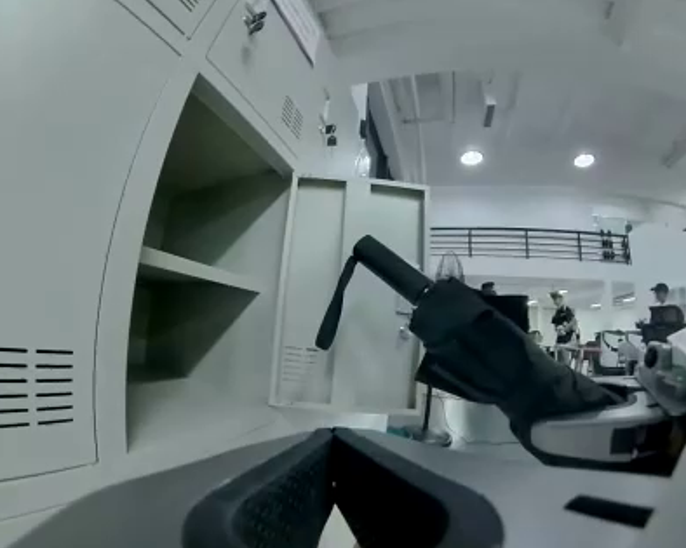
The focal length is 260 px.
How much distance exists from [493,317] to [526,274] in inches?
225.82

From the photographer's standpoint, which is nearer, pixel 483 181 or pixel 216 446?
pixel 216 446

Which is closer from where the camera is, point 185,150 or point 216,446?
point 216,446

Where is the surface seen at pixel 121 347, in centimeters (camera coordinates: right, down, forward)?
(-19.2, 6.1, 17.8)

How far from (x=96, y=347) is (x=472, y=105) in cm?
563.7

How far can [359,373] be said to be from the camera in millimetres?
416

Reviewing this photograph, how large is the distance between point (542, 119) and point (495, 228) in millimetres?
2371

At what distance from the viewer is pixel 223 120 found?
32.5 cm

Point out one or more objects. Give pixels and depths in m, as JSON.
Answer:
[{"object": "umbrella", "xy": [483, 350], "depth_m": 0.172}]

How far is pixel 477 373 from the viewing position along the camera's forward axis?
17.4cm

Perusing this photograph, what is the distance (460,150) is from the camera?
5.168 meters

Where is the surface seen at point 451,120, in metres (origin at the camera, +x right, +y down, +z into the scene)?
(2.092, -2.942, 4.522)

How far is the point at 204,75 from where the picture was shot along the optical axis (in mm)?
257

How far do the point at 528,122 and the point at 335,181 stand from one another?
546.7 cm

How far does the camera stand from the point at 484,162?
5.236 meters

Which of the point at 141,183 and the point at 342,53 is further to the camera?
the point at 342,53

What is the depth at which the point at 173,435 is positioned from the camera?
0.227 metres

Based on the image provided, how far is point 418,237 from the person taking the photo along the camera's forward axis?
0.474 meters
